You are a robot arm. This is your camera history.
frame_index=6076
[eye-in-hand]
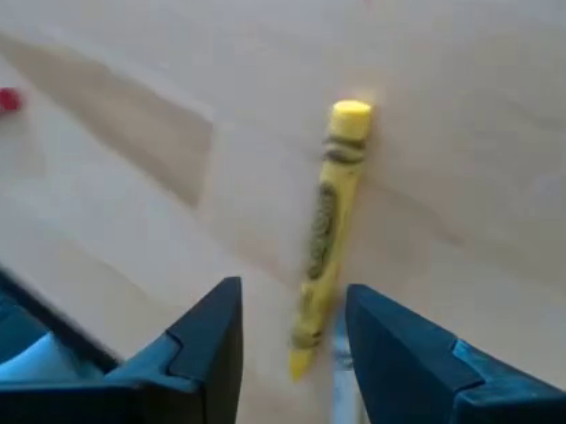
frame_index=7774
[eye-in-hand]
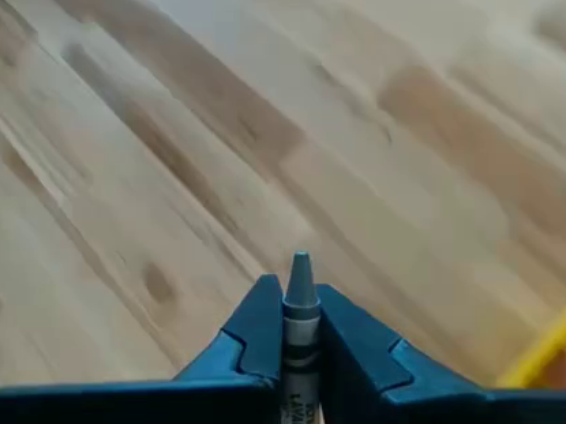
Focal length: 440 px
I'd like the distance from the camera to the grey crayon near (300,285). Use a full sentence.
The distance between the lens and the grey crayon near (300,285) is 3.7 inches.
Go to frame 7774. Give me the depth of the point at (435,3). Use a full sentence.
The point at (435,3) has a depth from the camera of 11.9 inches.
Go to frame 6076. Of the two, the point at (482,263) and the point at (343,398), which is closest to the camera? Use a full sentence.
Comparing the point at (482,263) and the point at (343,398), the smaller distance from the camera belongs to the point at (482,263).
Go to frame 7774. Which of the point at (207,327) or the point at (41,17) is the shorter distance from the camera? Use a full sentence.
Between the point at (207,327) and the point at (41,17), the one more in the foreground is the point at (207,327).
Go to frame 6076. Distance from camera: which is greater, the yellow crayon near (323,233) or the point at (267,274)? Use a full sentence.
Looking at the yellow crayon near (323,233) and the point at (267,274), the one further back is the point at (267,274).
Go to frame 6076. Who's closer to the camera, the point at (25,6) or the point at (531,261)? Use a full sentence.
Comparing the point at (25,6) with the point at (531,261), the nearer to the camera is the point at (531,261).
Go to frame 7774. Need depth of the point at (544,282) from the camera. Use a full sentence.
The camera sees the point at (544,282) at a depth of 10.0 inches.
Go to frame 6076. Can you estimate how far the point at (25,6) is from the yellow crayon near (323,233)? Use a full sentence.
The distance separating the yellow crayon near (323,233) and the point at (25,6) is roughly 5.0 inches.
